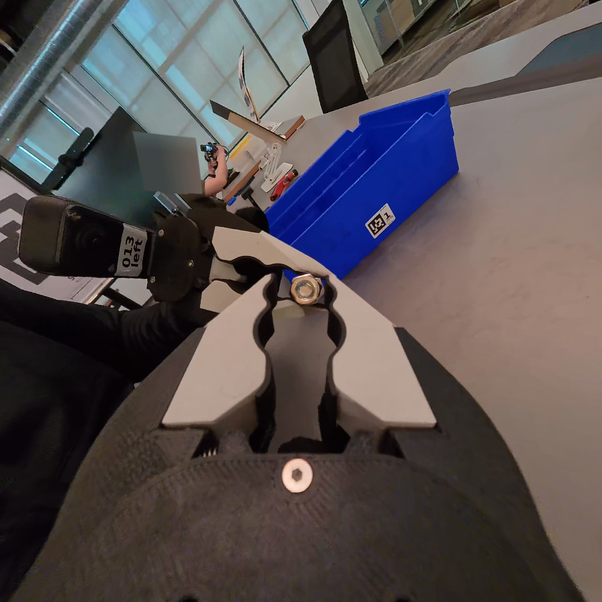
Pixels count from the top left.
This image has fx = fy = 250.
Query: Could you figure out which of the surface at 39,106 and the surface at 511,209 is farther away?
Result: surface at 39,106
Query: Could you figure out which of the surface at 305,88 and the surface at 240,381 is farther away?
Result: surface at 305,88
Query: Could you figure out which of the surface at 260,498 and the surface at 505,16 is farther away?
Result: surface at 505,16
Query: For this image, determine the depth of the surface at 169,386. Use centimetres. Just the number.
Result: 7.1
